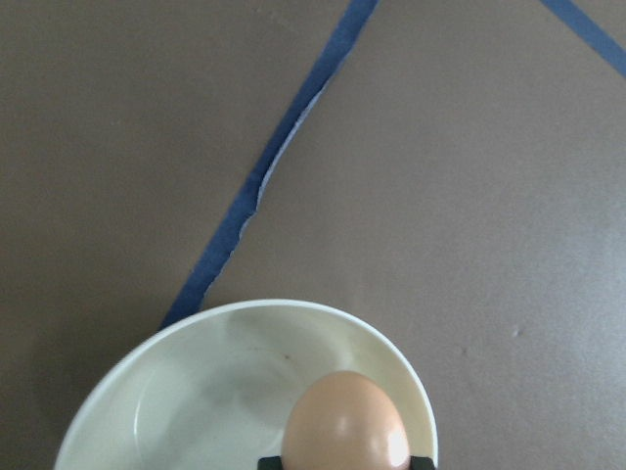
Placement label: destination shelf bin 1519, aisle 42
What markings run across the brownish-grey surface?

Blue strips resembling tape

Which is closer to where the photo was taken from, the bowl located at 197,391 or the egg located at 345,424? Answer in JSON.

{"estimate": "egg"}

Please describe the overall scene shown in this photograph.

The photograph looks down on a brownish-grey surface crossed by strips of blue. A pale, rounded dish lies in the lower part of the view, with a smooth, light brown, egg-like object at the bottom edge. Light reflects off the surface on the right-hand side.

I'd like to know the distance between the bowl located at 197,391 and the egg located at 345,424. (Unit: meters) Answer in JSON.

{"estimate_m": 0.063}

The spot at pixel 46,444 is how far from the camera in meters? Answer in JSON.

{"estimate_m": 0.170}

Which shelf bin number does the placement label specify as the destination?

The placement label specifies shelf bin 1519.

Camera-to-spot at pixel 177,203 range in meters? Answer in JSON.

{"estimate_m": 0.174}

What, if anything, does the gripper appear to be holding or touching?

The gripper appears to be touching or holding a smooth, rounded, light brown object that resembles an egg.

